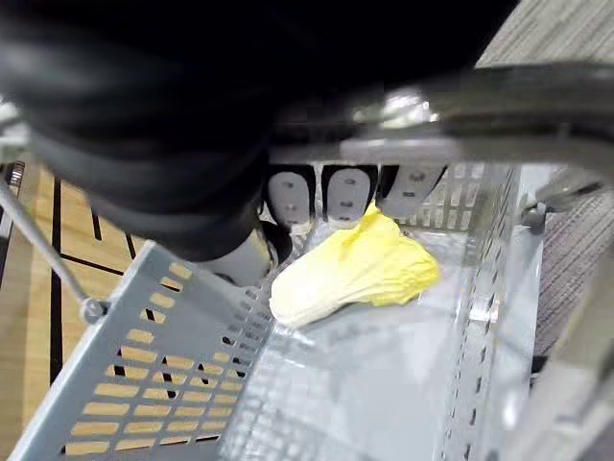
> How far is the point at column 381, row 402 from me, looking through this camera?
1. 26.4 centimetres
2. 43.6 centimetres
1
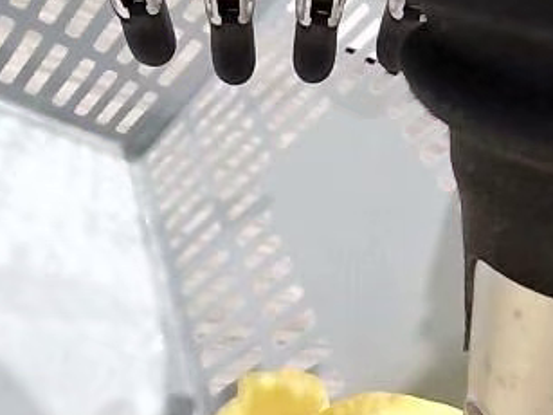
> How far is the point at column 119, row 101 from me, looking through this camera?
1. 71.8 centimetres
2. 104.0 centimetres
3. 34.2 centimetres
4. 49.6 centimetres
3
